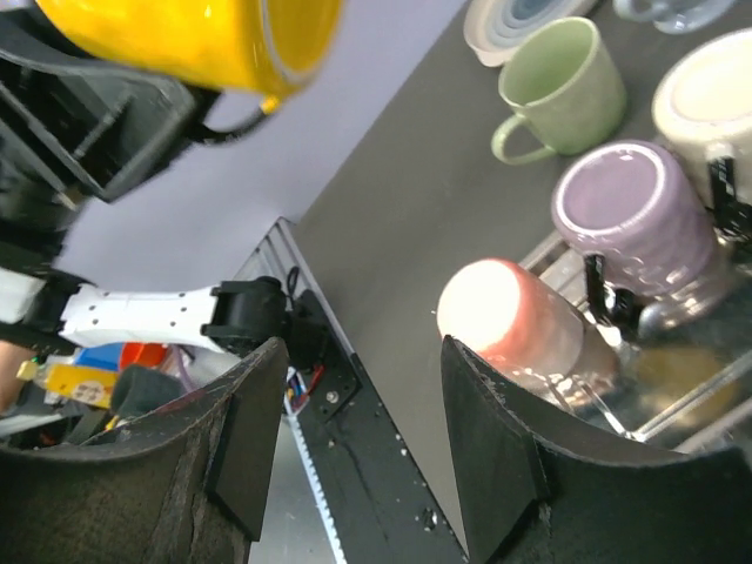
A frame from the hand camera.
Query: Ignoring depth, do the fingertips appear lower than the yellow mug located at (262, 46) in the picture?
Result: yes
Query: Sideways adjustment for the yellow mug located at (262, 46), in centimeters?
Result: 3.3 centimeters left
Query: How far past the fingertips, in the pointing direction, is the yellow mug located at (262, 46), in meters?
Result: ~0.076 meters
